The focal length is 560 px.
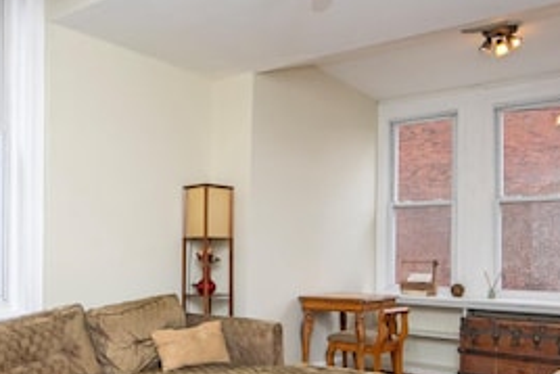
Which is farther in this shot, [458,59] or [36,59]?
[458,59]

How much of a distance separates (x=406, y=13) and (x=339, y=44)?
0.55m

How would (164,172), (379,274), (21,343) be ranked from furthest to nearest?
(379,274), (164,172), (21,343)

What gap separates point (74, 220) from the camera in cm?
328

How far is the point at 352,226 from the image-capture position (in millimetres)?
5260

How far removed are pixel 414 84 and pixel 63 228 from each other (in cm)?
342

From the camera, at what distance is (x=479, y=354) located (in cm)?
445

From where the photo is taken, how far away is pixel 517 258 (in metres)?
4.93

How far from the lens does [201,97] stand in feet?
14.0

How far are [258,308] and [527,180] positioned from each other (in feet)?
8.64

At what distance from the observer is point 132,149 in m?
3.68

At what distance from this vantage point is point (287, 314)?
4.35 m

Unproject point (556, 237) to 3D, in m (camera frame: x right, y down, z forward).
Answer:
(2.30, 0.45, 4.79)

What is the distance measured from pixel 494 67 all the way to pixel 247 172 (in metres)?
2.26

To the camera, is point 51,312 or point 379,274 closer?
point 51,312

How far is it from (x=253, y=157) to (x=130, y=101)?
959 mm

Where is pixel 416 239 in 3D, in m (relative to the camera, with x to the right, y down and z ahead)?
(1.31, 0.54, 5.49)

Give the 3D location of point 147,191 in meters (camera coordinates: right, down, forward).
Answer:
(-0.90, 0.05, 3.76)

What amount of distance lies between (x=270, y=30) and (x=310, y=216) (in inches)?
69.8

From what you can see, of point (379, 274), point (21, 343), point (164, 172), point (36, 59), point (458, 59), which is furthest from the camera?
point (379, 274)

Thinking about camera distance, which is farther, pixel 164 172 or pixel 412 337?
pixel 412 337

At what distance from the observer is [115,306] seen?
3.21 metres

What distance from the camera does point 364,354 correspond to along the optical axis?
4171 millimetres
